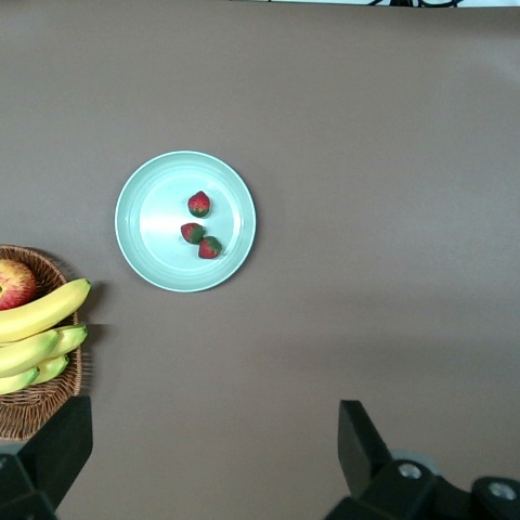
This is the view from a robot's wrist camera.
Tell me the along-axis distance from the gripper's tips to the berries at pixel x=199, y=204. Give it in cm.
43.0
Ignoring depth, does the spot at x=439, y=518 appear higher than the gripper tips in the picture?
no
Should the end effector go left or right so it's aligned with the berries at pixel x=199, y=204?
left
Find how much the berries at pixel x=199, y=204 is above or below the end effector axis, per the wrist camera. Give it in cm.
10.9 up
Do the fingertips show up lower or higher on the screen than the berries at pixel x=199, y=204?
lower
